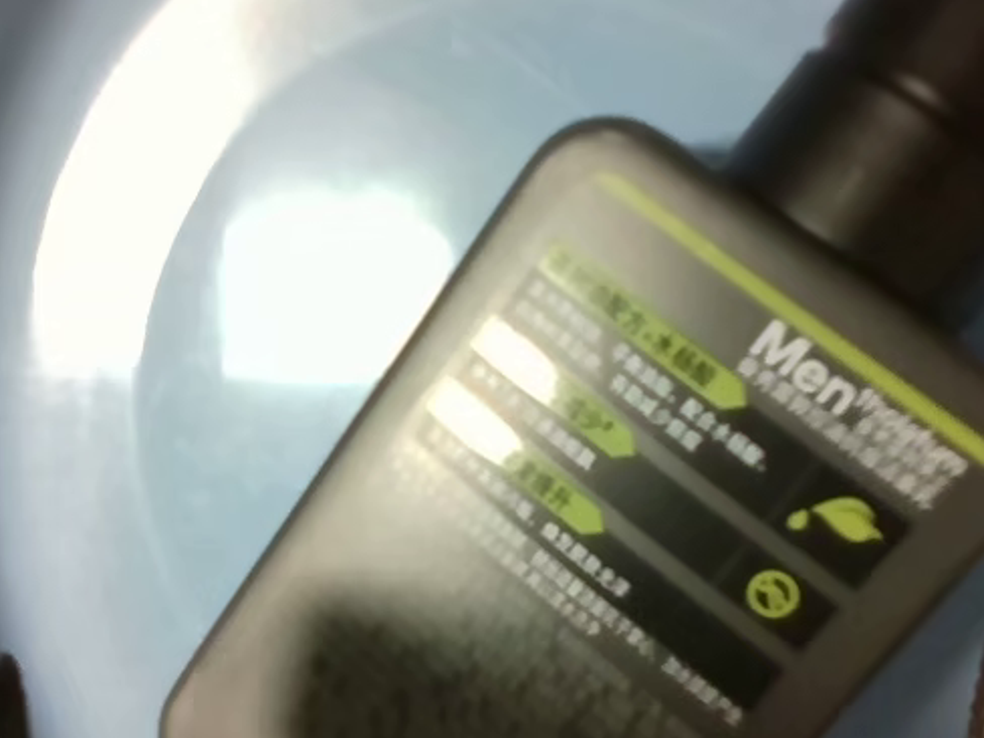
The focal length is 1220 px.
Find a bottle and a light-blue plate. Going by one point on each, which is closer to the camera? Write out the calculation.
Bottle: pixel (611, 539), depth: about 12.9 cm
Light-blue plate: pixel (49, 234), depth: about 18.8 cm
Comparison: 12.9 < 18.8
Closer to the camera: bottle
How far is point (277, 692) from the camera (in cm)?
14.5
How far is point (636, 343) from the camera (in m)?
0.126
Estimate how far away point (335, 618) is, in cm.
14.1
